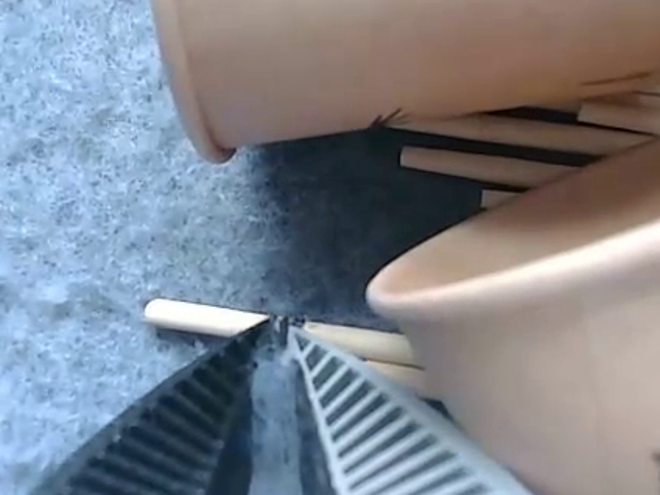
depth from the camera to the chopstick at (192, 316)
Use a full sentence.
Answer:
Seen from the camera, the chopstick at (192, 316) lies at a depth of 137mm.
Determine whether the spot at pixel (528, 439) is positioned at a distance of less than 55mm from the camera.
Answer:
No
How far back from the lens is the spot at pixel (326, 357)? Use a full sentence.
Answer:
The spot at pixel (326, 357) is at a depth of 116mm.
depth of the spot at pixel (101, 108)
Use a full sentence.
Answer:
The distance between the lens and the spot at pixel (101, 108) is 150mm.
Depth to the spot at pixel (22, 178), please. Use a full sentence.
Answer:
The spot at pixel (22, 178) is at a depth of 151mm.
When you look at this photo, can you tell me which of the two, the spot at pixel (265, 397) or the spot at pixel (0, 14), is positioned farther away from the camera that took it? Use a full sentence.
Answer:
From the camera's viewpoint, the farther of the spot at pixel (265, 397) and the spot at pixel (0, 14) is the spot at pixel (0, 14).
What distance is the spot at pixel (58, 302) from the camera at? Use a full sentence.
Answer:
Measured from the camera, the spot at pixel (58, 302) is 145mm away.
